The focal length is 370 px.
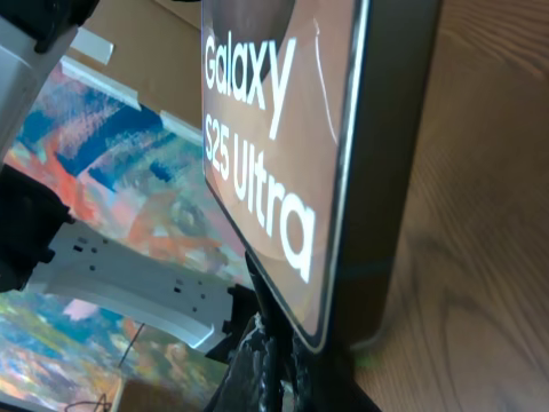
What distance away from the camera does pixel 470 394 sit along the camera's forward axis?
314 mm

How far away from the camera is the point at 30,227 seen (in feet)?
1.098

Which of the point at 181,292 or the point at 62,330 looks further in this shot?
the point at 62,330

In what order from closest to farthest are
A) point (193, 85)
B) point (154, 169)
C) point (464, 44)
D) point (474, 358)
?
point (474, 358) < point (464, 44) < point (193, 85) < point (154, 169)

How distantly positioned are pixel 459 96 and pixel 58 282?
0.522 metres

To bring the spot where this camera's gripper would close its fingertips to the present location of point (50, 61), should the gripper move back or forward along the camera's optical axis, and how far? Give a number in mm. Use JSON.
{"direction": "forward", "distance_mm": 143}

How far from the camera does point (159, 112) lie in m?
0.857

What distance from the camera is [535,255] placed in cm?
31.8

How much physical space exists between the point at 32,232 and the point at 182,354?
1196 mm

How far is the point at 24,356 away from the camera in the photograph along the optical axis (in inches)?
54.11

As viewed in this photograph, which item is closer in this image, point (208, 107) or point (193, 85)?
point (208, 107)

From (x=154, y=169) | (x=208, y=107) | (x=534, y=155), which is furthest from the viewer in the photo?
(x=154, y=169)

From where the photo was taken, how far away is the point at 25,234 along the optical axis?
33.0 cm

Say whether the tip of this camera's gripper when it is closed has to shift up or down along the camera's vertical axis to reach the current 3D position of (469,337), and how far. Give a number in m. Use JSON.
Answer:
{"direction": "down", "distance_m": 0.086}

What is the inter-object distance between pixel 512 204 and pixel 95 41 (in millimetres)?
820

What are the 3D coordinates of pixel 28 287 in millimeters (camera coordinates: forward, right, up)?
(327, -219, -73)

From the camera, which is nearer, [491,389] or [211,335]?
[491,389]

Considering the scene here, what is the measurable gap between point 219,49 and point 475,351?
0.350 m

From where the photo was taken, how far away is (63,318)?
1266mm

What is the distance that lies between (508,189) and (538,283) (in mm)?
104

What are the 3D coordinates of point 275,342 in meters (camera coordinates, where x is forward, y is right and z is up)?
(0.074, 0.000, -0.027)

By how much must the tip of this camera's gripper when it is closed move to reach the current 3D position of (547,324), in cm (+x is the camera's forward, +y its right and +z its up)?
(19.3, 21.3, -5.8)

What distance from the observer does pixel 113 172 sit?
3.130 ft

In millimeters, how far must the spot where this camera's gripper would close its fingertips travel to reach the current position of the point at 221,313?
326

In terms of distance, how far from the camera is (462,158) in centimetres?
44.2

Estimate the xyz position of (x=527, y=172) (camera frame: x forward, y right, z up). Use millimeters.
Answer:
(360, 247, 33)

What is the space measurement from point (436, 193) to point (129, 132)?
72.1 centimetres
